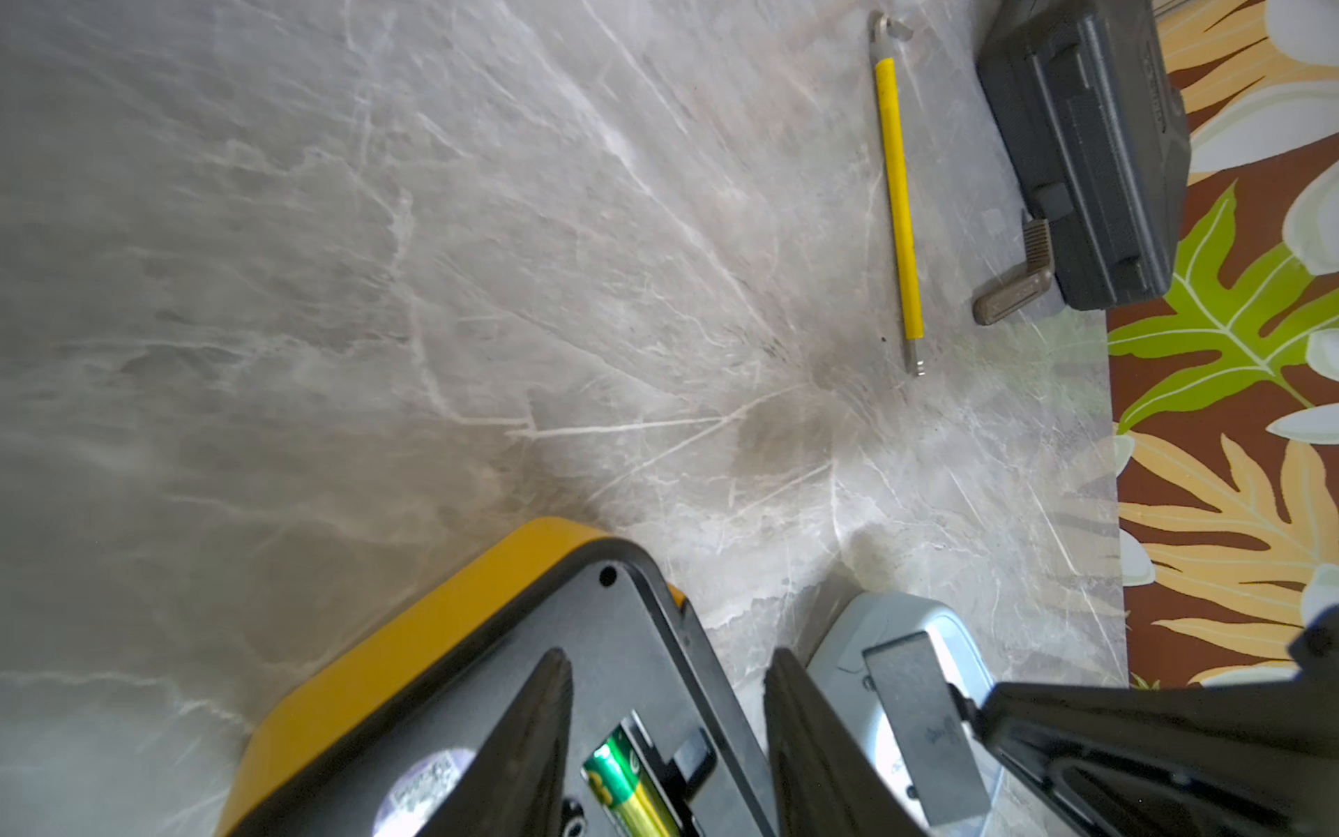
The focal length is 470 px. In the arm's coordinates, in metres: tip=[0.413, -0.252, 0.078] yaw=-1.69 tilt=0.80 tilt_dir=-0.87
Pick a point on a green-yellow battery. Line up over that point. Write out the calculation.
Green-yellow battery: at (644, 800)
Where the gripper would land: (603, 636)
Error right in the image ≈ 0.014 m
Error up in the image ≈ -0.043 m
Image right, in the arm's axes = (cos(yaw), sin(yaw)) = (cos(-1.69), sin(-1.69)) = (-0.119, -0.993)
Image up, in the arm's axes = (-sin(yaw), cos(yaw)) = (0.993, -0.119)
Move = error right × image right + error up × image up = 0.014 × (-0.119, -0.993) + (-0.043) × (0.993, -0.119) = (-0.044, -0.009) m
Goal = tip + move = (0.413, -0.252) + (-0.044, -0.009) = (0.369, -0.261) m
Length of the move = √((-0.044)² + (-0.009)²) = 0.045 m
Lined up before the move (within 0.02 m)? 0.045 ≥ 0.02, so no
